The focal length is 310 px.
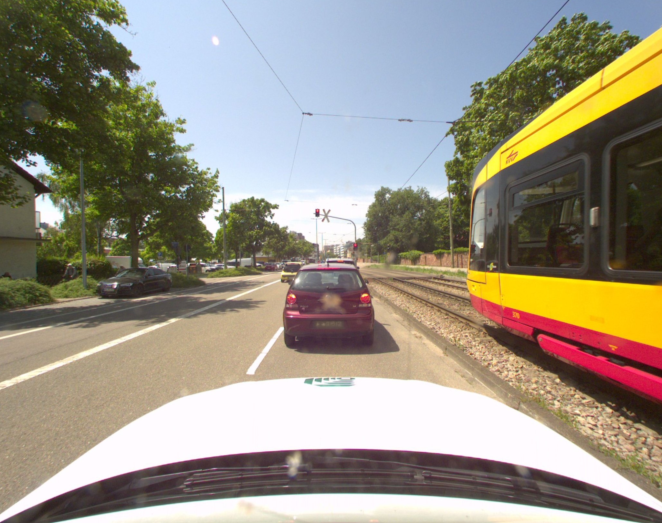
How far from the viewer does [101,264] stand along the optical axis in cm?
2160

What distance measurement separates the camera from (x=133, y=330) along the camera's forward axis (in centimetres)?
689

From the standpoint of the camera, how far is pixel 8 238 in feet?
57.5

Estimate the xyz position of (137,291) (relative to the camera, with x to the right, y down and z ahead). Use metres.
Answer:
(-9.72, 1.46, 15.54)

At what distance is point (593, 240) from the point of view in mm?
6006

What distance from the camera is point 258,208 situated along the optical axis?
5153 cm

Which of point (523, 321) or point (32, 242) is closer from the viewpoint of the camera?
point (523, 321)

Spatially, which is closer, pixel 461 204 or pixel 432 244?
pixel 461 204

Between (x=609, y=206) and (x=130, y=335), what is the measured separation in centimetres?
947

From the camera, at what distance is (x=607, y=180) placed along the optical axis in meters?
5.53

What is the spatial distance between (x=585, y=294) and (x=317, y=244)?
62570 mm

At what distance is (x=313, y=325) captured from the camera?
5.23 m

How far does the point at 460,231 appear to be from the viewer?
726 cm

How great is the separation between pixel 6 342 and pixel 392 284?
54.6 feet

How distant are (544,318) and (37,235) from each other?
28758mm

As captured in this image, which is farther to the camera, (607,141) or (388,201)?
(388,201)

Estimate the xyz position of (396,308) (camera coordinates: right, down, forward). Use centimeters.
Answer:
(195, 136, 943)

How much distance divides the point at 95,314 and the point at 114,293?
17.8 feet

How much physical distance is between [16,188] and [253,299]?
398 inches

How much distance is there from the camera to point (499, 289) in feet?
16.5

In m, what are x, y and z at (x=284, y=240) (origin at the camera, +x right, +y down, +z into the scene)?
(-10.85, -4.76, 72.25)

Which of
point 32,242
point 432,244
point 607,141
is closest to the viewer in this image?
point 607,141

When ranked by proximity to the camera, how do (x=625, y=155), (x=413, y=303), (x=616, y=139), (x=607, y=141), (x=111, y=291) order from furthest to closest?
(x=111, y=291) > (x=413, y=303) > (x=625, y=155) > (x=616, y=139) > (x=607, y=141)
